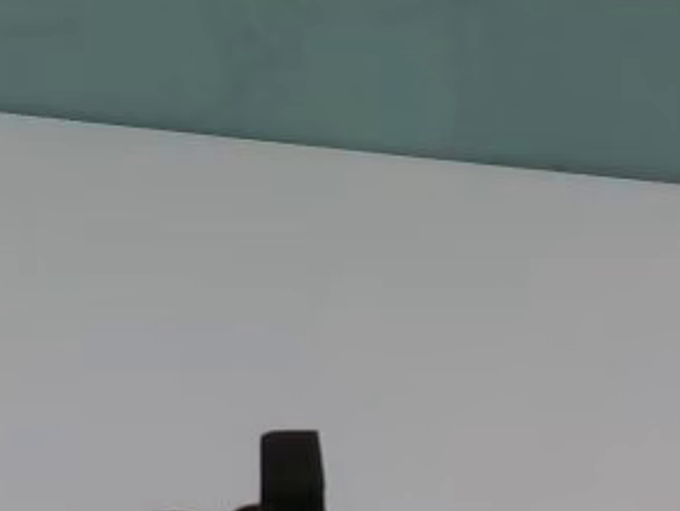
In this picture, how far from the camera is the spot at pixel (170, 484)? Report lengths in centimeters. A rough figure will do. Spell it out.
Thirty-seven centimetres.
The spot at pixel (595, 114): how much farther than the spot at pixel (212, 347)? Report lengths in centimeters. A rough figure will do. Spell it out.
Nine centimetres.
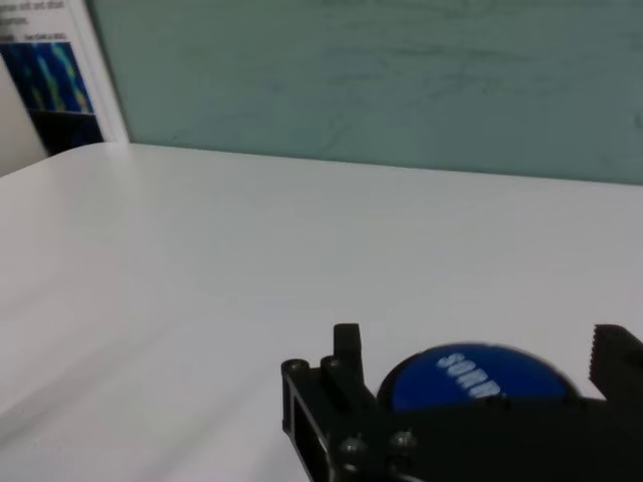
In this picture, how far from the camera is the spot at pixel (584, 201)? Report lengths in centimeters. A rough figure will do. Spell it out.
Forty-five centimetres.
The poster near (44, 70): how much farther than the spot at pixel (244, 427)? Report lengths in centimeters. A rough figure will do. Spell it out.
Forty-seven centimetres.
